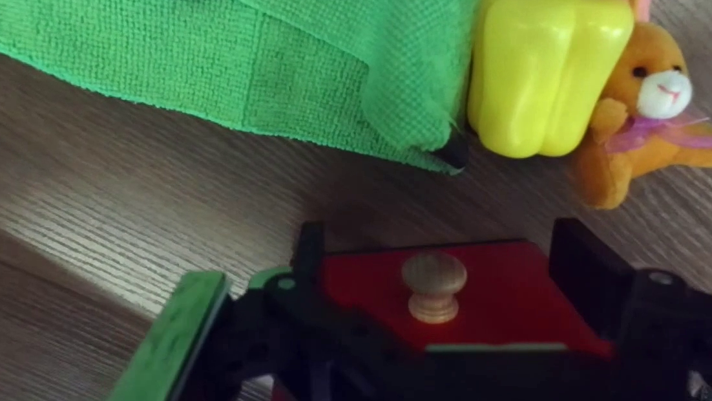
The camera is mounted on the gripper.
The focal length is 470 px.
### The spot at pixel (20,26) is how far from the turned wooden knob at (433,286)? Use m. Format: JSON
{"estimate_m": 0.170}

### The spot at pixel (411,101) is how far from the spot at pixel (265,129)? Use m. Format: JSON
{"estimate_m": 0.071}

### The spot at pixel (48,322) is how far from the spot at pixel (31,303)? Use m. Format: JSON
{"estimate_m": 0.013}

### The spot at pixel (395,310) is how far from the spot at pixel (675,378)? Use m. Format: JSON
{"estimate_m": 0.086}

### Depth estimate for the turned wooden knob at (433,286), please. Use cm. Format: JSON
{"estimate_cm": 14.4}

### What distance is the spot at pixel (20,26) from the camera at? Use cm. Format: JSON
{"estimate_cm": 17.0}

